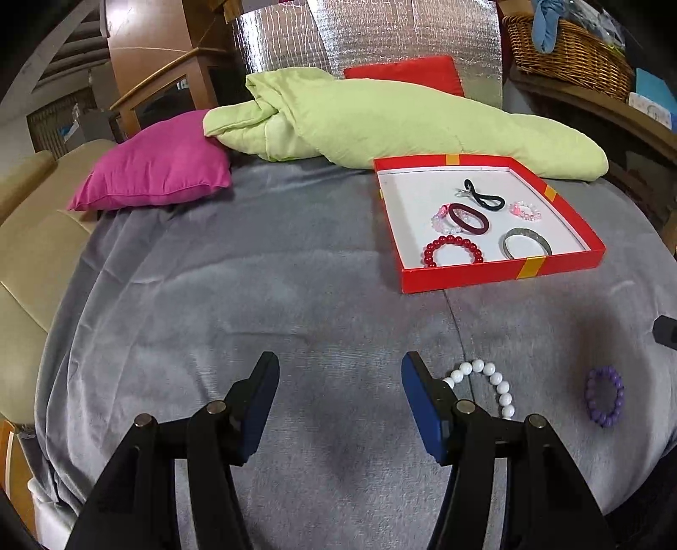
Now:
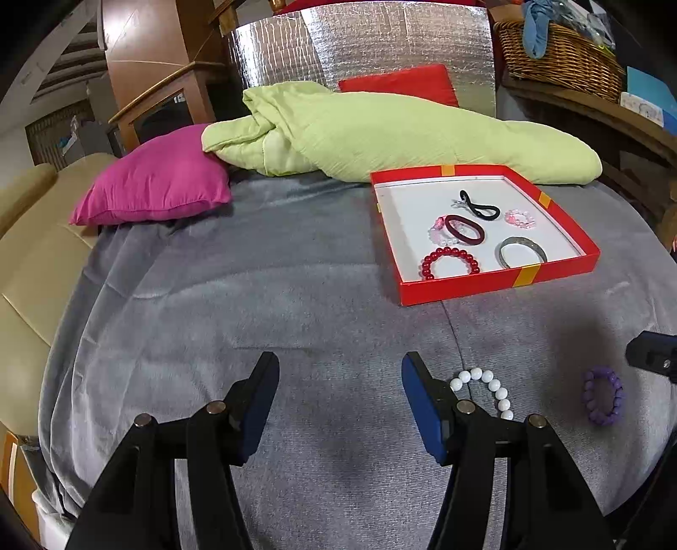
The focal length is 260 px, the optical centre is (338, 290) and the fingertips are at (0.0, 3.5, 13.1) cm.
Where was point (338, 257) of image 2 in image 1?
[338, 243]
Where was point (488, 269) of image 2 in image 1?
[492, 259]
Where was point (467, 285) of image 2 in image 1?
[470, 274]
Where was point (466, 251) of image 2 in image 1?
[469, 240]
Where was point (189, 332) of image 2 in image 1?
[184, 318]
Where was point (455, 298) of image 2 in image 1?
[458, 288]
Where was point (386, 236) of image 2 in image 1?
[388, 223]
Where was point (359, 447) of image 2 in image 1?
[354, 439]
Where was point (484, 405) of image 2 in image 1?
[485, 400]
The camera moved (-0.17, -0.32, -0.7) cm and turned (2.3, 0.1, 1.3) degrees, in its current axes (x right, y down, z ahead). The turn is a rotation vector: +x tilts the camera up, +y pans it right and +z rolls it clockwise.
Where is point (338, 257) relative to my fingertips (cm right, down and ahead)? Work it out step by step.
Same point in image 1: (338, 243)
Lens distortion: small
Corrected for the turn = (338, 243) rotated by (-2.3, -0.1, -1.3) degrees = (337, 254)
Disparity in y = 254 - 257 = -3 px, too small to triangulate
Depth ≈ 30.5 cm
Right of the camera = (x - centre x) * depth / focal length = (338 - 338) * 30.5 / 260 = 0.0 cm
Down from the camera = (y - centre y) * depth / focal length = (257 - 290) * 30.5 / 260 = -3.9 cm
From the fingertips = (right, down, depth) - fingertips = (0.0, -3.9, 30.5) - (0.0, 3.5, 13.1) = (0.0, -7.4, 17.4) cm
Between the fingers? no
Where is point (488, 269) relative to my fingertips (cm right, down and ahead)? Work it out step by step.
Same point in image 1: (492, 259)
Lens distortion: too large to triangulate
Depth ≈ 24.0 cm
Right of the camera ≈ 15.8 cm
Down from the camera ≈ -2.2 cm
From the fingertips = (right, down, depth) - fingertips = (15.8, -2.2, 24.0) - (0.0, 3.5, 13.1) = (15.8, -5.7, 10.9) cm
Between the fingers? no
